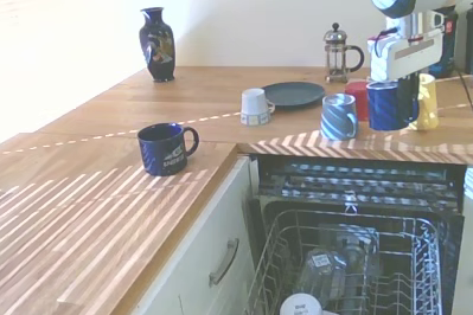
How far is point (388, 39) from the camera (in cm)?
88.2
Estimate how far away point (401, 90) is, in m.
0.958
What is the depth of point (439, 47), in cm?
97.1
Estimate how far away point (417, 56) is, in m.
0.929
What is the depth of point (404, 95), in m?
0.957
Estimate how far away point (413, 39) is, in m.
0.897
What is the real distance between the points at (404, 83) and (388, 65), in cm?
8.8
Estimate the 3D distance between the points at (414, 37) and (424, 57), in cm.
6.8
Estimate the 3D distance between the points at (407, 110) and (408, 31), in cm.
17.4
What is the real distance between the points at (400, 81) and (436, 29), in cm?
12.5
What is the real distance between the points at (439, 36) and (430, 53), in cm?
4.1
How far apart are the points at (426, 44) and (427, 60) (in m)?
0.033
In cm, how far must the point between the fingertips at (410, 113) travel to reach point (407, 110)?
1.3
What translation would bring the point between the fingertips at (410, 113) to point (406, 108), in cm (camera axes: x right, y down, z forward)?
-1.2, -1.0, -0.8
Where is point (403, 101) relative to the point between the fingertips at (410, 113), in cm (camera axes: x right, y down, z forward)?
-1.9, -2.4, -1.3
